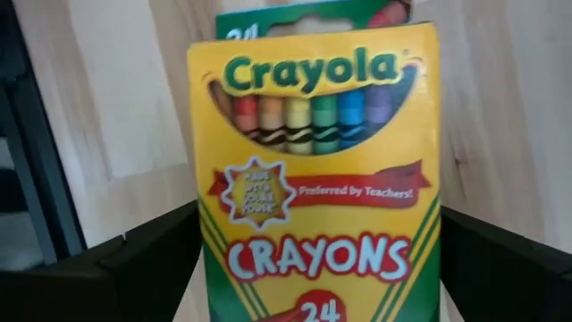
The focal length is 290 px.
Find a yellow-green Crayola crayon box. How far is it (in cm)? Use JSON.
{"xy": [317, 170], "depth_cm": 7.7}
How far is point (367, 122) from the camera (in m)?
0.08
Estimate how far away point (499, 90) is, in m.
0.10
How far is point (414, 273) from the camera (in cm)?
7.8
